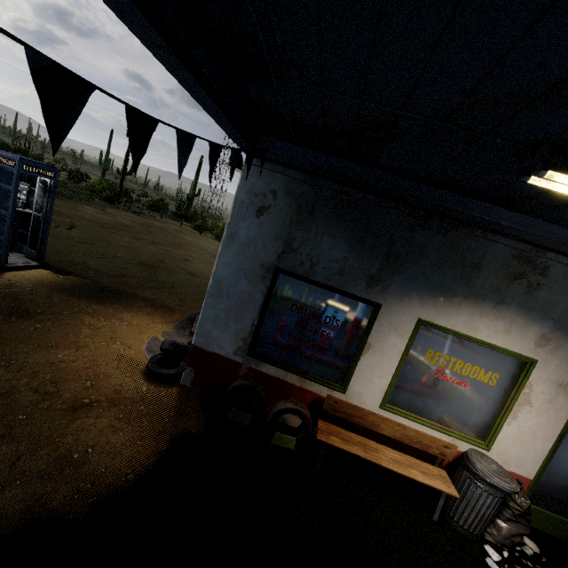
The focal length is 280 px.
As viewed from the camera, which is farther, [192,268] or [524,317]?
[192,268]

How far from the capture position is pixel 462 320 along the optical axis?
4.18m

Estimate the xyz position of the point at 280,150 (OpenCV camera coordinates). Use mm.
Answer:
(-45, -1914, 4070)

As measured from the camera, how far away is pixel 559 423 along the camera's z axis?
4156 millimetres

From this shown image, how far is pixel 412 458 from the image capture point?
4367mm

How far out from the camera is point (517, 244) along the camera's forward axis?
393 centimetres

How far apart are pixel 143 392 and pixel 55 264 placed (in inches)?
252

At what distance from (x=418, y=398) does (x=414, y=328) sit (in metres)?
1.15

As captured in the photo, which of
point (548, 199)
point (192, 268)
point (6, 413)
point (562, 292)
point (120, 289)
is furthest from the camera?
point (192, 268)

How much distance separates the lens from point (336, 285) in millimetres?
4398

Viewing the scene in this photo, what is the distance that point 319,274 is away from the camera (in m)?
4.42

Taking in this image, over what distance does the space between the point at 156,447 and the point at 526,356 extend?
528 cm

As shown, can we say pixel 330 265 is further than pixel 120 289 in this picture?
No

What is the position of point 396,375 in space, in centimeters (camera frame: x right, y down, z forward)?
(174, 143, 441)

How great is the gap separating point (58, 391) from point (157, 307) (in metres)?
3.99

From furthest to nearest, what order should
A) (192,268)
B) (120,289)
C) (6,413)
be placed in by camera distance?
(192,268), (120,289), (6,413)

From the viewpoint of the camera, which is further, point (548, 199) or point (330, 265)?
point (330, 265)

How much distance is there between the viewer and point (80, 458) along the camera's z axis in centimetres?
323

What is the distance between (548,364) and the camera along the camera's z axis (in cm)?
407

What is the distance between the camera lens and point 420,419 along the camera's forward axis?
448 cm

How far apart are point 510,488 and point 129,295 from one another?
28.9 feet

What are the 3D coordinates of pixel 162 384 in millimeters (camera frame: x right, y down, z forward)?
(-2088, 1736, 4895)

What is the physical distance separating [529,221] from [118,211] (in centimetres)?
2842
